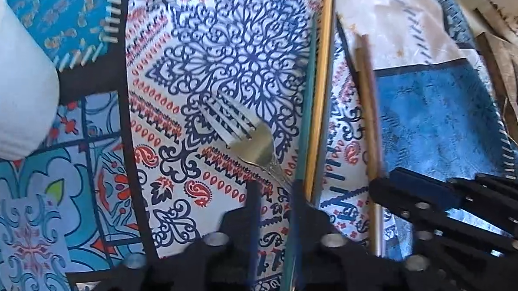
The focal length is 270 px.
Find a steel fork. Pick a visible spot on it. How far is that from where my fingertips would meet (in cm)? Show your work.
Where the fingertips would meet: pixel (278, 191), depth ≈ 13.1 cm
Steel fork: pixel (248, 136), depth ≈ 16.6 cm
Forward = object depth - fingertip depth = 16.6 - 13.1 = 3.5 cm
Right of the fingertips ≈ -1.9 cm
Down from the fingertips ≈ -2.5 cm
Distance = sqrt(forward^2 + right^2 + down^2) = sqrt(3.5^2 + (-1.9)^2 + (-2.5)^2) = 4.7 cm
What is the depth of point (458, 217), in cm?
19.7
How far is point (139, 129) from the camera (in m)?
0.150
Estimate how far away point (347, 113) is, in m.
0.193
